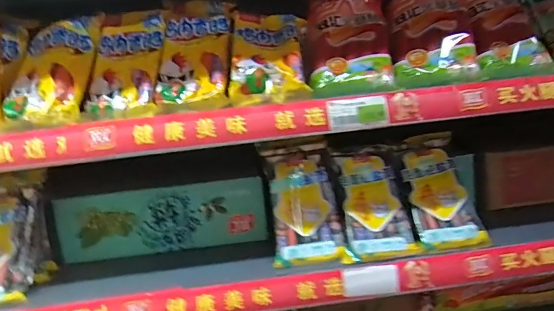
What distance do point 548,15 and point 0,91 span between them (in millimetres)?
868

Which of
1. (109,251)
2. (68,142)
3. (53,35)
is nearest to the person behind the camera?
(68,142)

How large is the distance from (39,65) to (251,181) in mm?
367

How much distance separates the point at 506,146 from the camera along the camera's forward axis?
3.188 feet

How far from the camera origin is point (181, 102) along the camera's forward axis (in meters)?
0.577

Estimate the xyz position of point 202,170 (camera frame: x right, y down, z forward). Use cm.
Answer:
(-17.4, 3.5, 92.2)

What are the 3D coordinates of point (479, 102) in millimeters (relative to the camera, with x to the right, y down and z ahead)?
(267, -70, 530)

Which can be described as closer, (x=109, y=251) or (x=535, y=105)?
(x=535, y=105)

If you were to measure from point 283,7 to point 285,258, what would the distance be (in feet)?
2.262

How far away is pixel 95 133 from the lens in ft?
1.658

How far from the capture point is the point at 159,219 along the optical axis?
0.684m

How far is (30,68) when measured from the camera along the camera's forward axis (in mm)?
579

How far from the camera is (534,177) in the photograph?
95.3cm

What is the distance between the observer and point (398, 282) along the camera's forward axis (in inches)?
23.01

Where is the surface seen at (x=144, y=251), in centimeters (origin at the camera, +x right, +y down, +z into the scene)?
(-22.8, 16.6, 68.6)

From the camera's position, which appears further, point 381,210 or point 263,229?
point 263,229

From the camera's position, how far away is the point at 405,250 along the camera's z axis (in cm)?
59.1

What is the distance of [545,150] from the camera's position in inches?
34.12

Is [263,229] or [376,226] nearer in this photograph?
[376,226]

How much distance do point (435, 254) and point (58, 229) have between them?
0.600 meters

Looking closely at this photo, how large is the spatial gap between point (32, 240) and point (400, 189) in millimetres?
580

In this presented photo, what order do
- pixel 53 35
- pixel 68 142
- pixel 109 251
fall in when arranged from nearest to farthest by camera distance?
pixel 68 142 → pixel 53 35 → pixel 109 251

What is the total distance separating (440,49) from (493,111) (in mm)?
127
